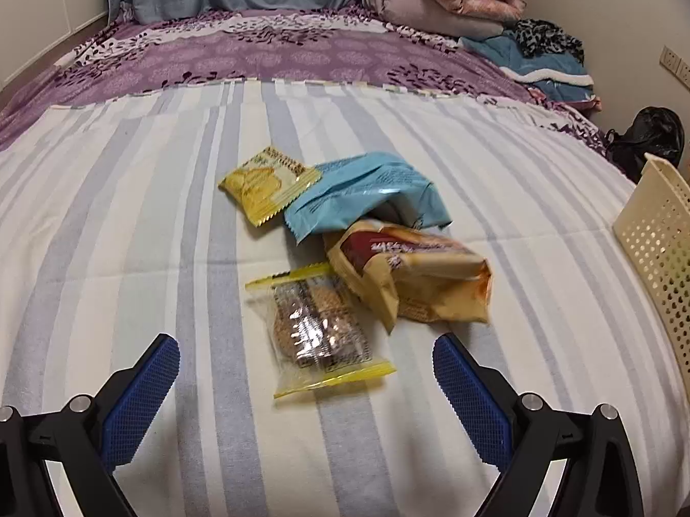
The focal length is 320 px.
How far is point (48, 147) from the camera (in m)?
0.32
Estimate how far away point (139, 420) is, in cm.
7.4
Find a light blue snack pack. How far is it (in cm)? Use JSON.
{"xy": [376, 184], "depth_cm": 17.7}
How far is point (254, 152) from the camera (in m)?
0.28
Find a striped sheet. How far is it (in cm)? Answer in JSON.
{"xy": [95, 238], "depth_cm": 19.9}
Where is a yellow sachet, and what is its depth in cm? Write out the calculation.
Location: (271, 180)
Opposite edges: (240, 204), (294, 159)
Span in pixels = sqrt((294 - 240)**2 + (204 - 159)**2) = 70 px
Real span ~ 4.7 cm
Distance = focal length * real span / span in pixels = 320 * 4.7 / 70 = 21.5 cm
